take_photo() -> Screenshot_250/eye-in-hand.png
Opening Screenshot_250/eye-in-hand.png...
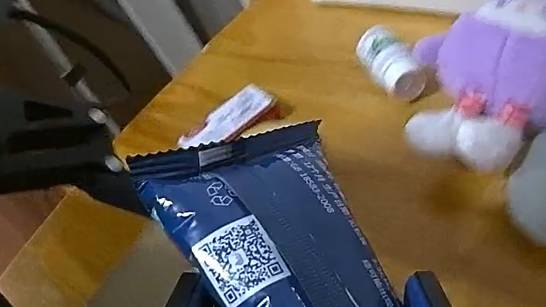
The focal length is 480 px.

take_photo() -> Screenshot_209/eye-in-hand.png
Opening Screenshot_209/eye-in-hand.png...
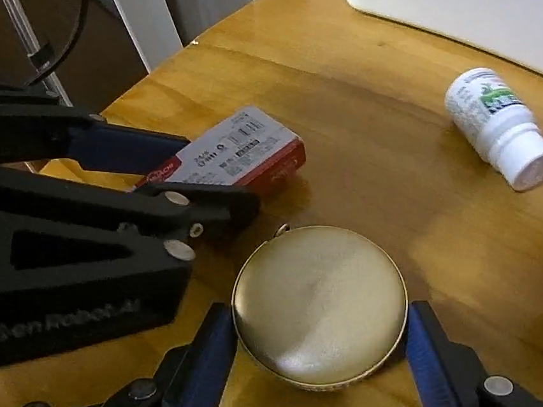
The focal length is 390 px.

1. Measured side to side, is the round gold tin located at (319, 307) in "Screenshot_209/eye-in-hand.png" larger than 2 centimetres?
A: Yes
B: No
A
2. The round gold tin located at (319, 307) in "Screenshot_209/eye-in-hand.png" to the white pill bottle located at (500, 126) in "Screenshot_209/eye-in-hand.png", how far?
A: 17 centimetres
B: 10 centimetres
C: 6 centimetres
B
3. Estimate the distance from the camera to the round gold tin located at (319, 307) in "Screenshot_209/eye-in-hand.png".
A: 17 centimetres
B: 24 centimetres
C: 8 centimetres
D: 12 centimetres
D
